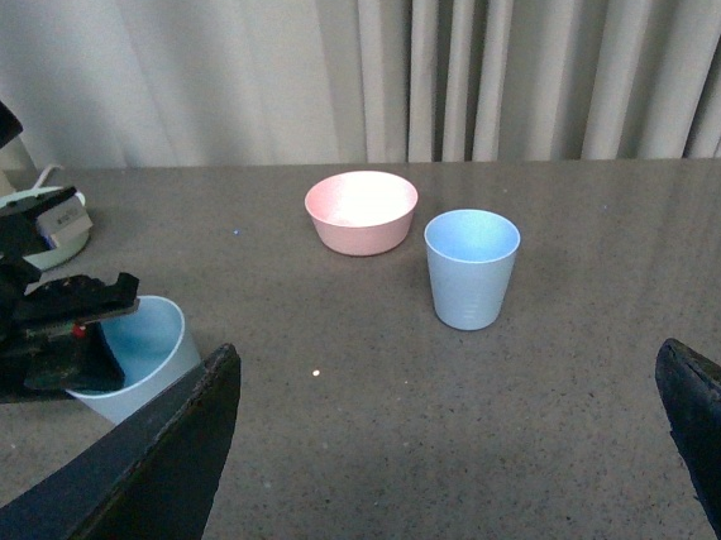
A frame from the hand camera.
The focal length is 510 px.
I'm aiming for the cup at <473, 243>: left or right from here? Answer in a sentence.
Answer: The cup at <473, 243> is positioned to the gripper's right.
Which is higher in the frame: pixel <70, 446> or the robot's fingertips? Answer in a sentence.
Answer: The robot's fingertips are higher in the frame.
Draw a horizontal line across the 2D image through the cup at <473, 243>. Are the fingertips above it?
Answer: No.
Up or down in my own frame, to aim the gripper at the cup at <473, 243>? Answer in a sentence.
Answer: For pointing at the cup at <473, 243>, the required vertical shift in the gripper's own frame is down.
